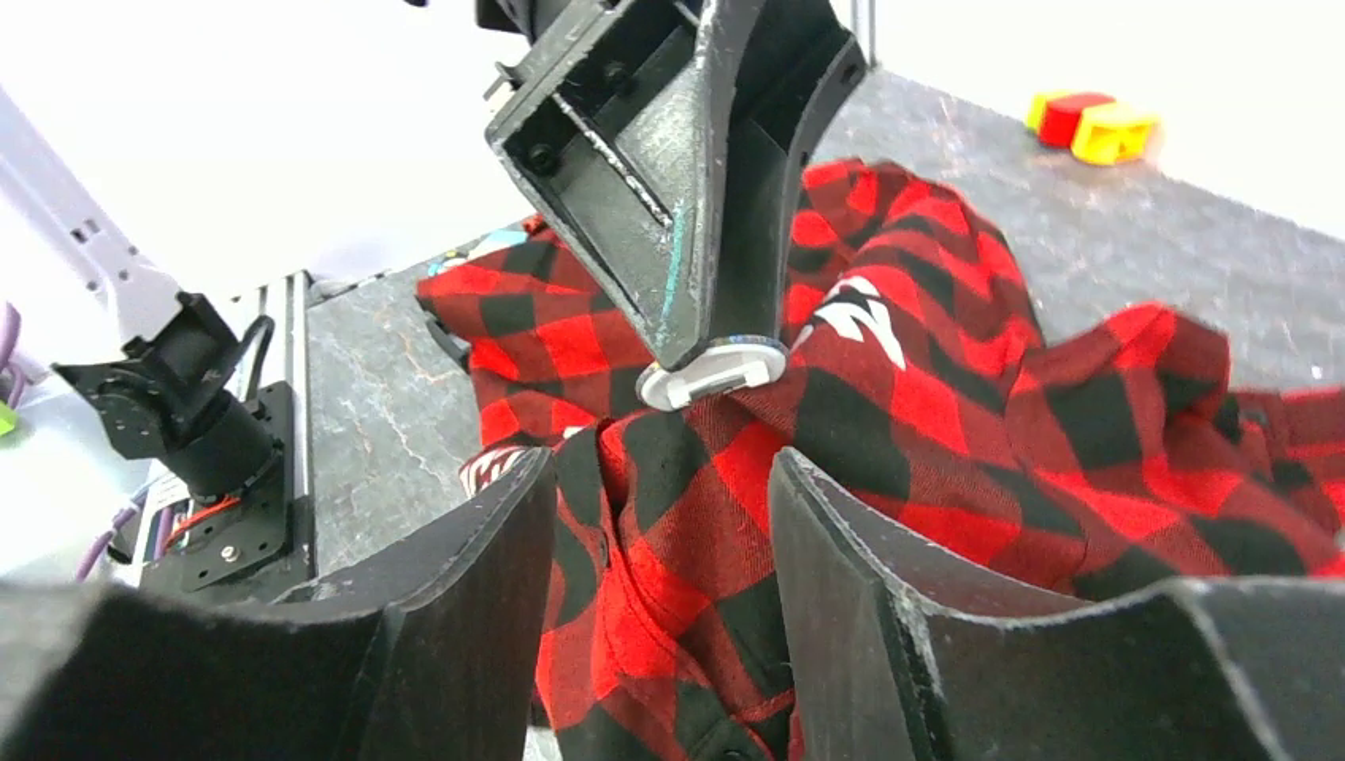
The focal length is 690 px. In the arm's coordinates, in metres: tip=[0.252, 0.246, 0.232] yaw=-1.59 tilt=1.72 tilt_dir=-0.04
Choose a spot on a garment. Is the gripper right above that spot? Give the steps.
Garment: at (1212, 492)
Spot straight below the gripper: (718, 655)
Error right in the picture ≈ 0.209 m
Error up in the picture ≈ 0.086 m
Picture right, in the arm's axes = (cos(yaw), sin(yaw)) = (cos(-1.59), sin(-1.59)) = (-0.019, -1.000)
Picture up, in the arm's axes = (-sin(yaw), cos(yaw)) = (1.000, -0.019)
Move = error right * picture right + error up * picture up = 0.209 * (-0.019, -1.000) + 0.086 * (1.000, -0.019) = (0.082, -0.211) m
Goal = tip + move = (0.252, 0.246) + (0.082, -0.211) = (0.334, 0.035) m
Length of the move = sqrt(0.082^2 + (-0.211)^2) = 0.226 m
Lined up (within 0.02 m)? 0.226 >= 0.02, so no
